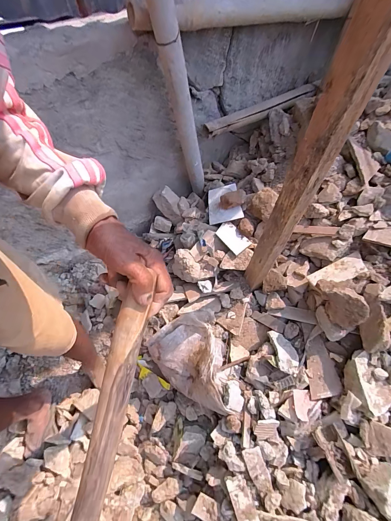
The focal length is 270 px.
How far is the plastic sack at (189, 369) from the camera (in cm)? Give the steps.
Edge pixels: (204, 310), (223, 415)
Real size ~ 31.2 cm
Apparent size = sqrt((223 - 204)**2 + (415 - 310)**2) = 107 px
Depth = focal length * real size / apparent size = 270 * 31.2 / 107 = 78.7 cm
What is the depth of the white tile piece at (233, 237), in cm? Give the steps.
Edge pixels: (220, 226), (244, 250)
Real size ~ 11.7 cm
Apparent size = sqrt((244 - 220)**2 + (250 - 226)**2) = 34 px
Depth = focal length * real size / apparent size = 270 * 11.7 / 34 = 92.9 cm
